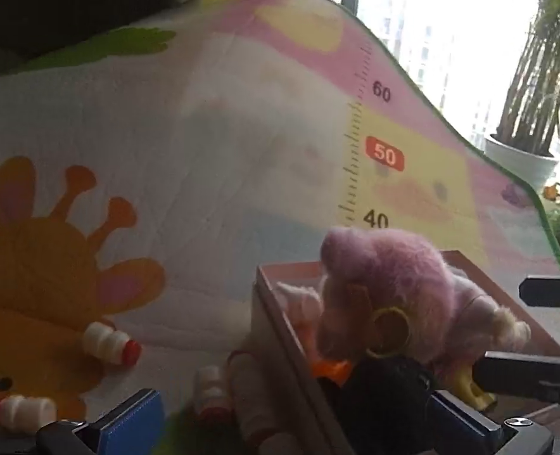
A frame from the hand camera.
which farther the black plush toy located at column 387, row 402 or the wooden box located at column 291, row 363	The wooden box
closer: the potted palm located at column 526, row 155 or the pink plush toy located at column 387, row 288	The pink plush toy
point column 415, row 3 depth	245cm
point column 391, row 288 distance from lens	25cm
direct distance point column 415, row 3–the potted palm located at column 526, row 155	132cm
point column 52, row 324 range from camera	36cm
